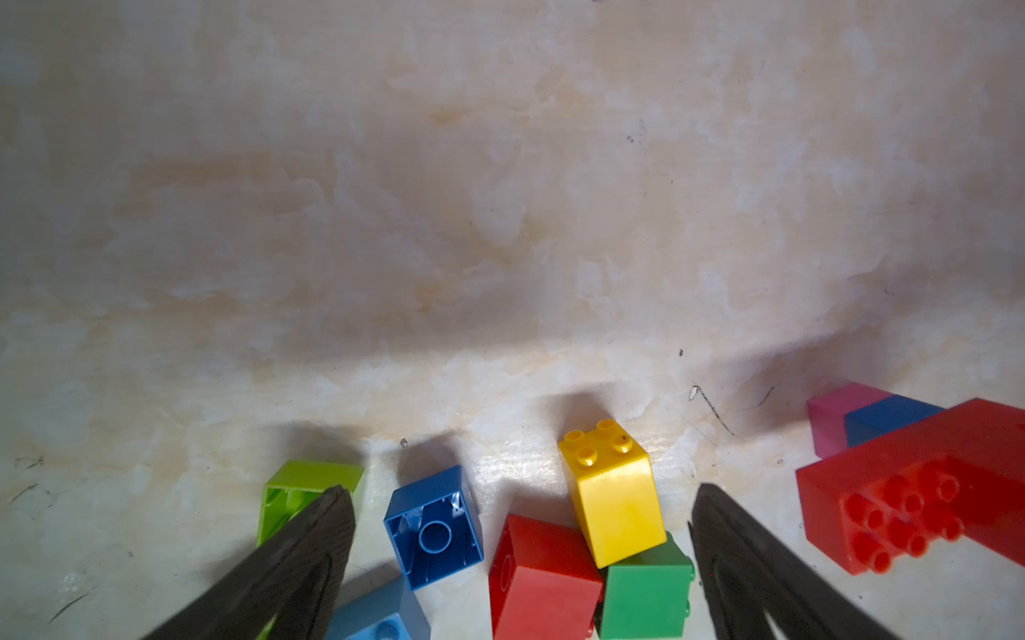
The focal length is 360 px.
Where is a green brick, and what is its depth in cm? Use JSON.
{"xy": [645, 593], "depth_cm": 15.1}
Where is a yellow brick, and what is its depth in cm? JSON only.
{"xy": [610, 494], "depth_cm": 14.5}
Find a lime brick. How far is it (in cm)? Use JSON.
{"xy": [310, 478], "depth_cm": 14.1}
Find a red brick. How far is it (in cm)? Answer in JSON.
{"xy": [541, 576], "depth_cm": 14.3}
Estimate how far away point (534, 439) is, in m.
0.17
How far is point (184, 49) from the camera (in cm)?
13.7
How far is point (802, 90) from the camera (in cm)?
17.8
